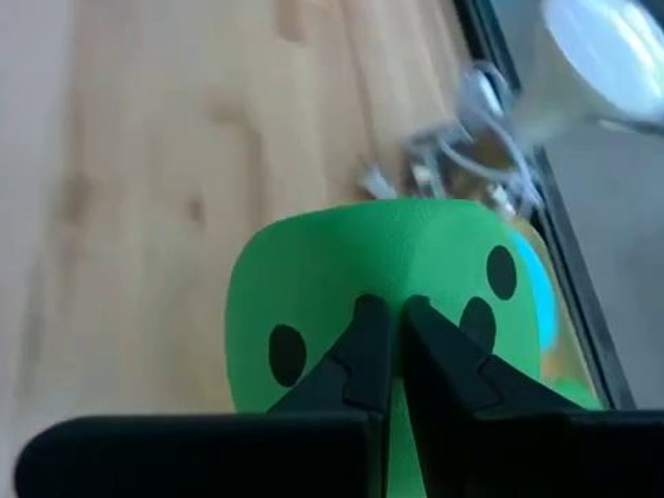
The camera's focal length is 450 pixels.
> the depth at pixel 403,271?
~10.4 cm.
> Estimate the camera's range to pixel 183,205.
~29.5 cm.
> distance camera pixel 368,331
~8.5 cm.
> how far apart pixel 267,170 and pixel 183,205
~6.5 cm.
